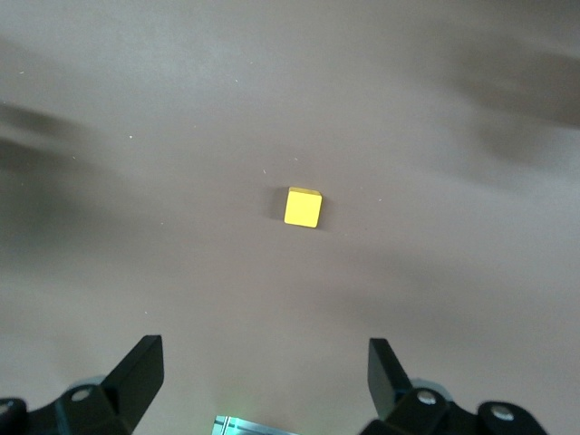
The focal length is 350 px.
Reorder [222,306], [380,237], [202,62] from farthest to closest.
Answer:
[222,306] > [380,237] > [202,62]

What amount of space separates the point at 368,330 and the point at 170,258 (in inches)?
14.63

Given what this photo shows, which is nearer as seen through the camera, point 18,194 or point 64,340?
point 18,194

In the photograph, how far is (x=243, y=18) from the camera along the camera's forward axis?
20.33 inches

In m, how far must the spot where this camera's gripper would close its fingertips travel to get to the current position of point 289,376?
0.545

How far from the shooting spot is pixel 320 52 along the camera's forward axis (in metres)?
0.523

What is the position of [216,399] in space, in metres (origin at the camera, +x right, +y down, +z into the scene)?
(-0.147, 0.348, 0.673)

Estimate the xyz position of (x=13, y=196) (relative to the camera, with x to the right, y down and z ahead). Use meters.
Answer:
(-0.476, -0.039, 0.592)

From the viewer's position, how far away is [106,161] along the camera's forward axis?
22.56 inches

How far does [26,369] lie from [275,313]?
0.501m

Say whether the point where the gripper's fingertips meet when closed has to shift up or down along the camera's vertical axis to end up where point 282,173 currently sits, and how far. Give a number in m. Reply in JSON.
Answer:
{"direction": "up", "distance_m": 0.133}

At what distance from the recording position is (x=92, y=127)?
0.561 meters

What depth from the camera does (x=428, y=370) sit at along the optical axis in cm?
64.1

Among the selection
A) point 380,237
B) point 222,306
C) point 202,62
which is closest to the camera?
point 202,62

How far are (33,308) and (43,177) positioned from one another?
0.250 metres

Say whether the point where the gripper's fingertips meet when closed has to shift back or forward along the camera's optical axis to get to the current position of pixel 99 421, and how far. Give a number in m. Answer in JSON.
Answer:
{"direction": "back", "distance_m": 0.065}

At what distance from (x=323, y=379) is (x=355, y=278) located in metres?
0.210

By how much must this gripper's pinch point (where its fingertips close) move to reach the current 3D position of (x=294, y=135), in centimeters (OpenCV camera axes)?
(1.4, -19.1, 38.9)

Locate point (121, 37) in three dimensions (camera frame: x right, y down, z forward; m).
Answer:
(-0.259, -0.276, 0.528)

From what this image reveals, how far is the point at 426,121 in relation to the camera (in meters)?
0.541

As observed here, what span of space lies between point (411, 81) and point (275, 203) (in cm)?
28.3

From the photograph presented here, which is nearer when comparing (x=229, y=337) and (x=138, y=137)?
(x=138, y=137)

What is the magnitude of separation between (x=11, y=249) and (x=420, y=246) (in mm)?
713

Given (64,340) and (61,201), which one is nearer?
(61,201)

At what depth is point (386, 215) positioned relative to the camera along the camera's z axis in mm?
577

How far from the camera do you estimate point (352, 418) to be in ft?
2.202

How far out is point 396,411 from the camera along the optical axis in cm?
10.1
